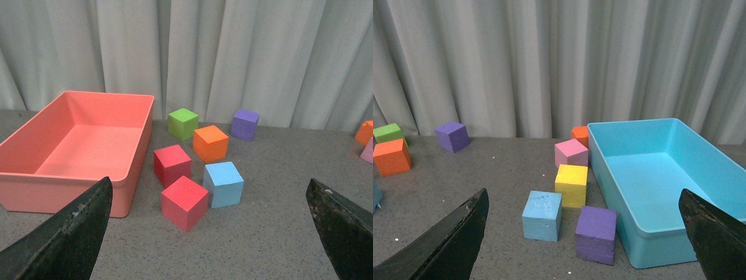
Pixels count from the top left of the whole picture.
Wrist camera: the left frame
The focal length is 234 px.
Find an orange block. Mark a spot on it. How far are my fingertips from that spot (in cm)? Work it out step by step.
Where the fingertips would meet: at (209, 185), depth ~ 10.2 cm
Orange block: at (210, 143), depth ~ 52.9 cm
Forward = object depth - fingertip depth = 52.9 - 10.2 = 42.7 cm
Right of the fingertips ~ 4.6 cm
Down from the fingertips ~ -1.9 cm
Straight-line distance = sqrt(forward**2 + right**2 + down**2) = sqrt(42.7**2 + 4.6**2 + (-1.9)**2) = 43.0 cm
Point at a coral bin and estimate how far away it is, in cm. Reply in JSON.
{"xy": [137, 149], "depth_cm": 43.3}
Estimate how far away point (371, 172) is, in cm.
56.9
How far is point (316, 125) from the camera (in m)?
0.718
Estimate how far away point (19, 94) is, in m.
0.718
